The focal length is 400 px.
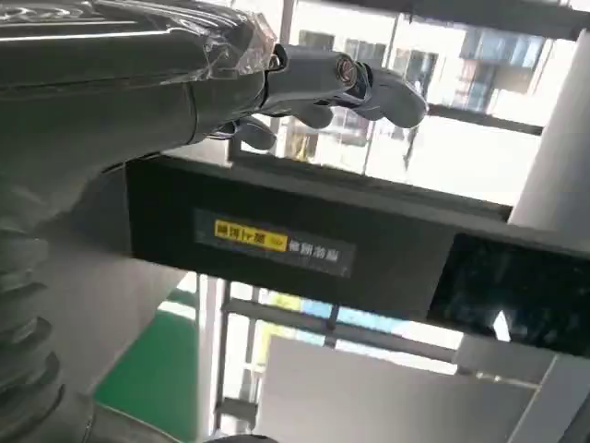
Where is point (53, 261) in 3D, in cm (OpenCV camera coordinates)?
(-24.2, 4.0, 40.9)

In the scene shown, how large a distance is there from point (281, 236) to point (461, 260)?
219 mm

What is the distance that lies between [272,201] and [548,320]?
36.3 cm

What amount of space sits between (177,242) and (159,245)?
2.8 centimetres

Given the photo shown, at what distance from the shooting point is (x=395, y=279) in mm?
484

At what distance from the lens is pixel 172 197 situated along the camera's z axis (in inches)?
20.24

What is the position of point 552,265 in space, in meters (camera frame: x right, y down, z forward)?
(0.292, 0.050, 0.427)

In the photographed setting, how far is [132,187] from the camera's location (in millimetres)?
525

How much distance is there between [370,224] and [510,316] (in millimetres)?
207

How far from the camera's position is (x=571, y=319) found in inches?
17.59

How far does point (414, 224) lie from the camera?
453mm

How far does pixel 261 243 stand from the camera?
50.9 cm

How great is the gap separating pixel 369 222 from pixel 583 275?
248 millimetres

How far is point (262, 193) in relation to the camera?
48.0cm

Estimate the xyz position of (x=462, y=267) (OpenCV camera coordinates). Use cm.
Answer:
(19.9, 5.4, 45.6)

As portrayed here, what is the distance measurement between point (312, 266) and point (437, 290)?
0.157 metres

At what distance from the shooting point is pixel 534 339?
0.470 meters

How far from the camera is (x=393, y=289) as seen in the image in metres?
0.490
